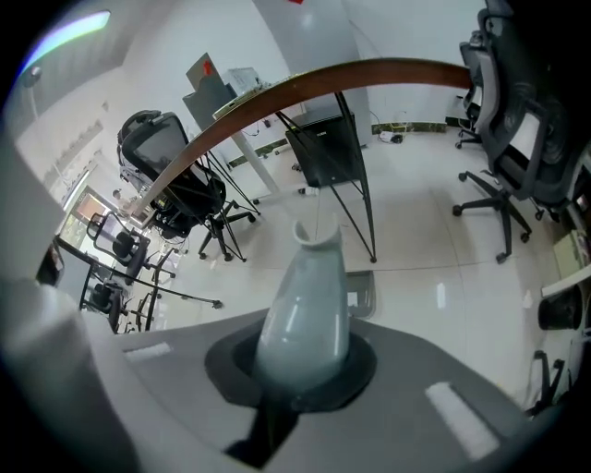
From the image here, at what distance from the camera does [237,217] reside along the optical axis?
1.175m

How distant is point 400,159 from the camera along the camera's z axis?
0.952 m

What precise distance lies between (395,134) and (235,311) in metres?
2.193

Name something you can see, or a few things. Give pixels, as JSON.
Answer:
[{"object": "pale tapered handle", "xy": [305, 315]}]

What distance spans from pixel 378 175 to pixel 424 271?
0.775 metres

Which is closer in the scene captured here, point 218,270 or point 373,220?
point 373,220

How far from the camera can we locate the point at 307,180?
3.516 ft

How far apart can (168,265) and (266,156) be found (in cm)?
206.3

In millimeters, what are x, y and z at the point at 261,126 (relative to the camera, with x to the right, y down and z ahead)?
(-459, -1462, 1531)

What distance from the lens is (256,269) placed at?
93.1 centimetres

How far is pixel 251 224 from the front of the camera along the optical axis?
3.921ft

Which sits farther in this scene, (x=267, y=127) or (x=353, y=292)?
(x=267, y=127)

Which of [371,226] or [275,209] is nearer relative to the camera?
[371,226]

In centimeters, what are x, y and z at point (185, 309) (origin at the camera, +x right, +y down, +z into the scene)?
(-102.1, 67.2, 98.9)

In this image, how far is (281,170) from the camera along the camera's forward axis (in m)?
1.473

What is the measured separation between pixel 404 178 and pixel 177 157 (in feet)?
4.108

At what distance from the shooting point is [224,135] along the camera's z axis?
0.508 feet

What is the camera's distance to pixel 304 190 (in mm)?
1113
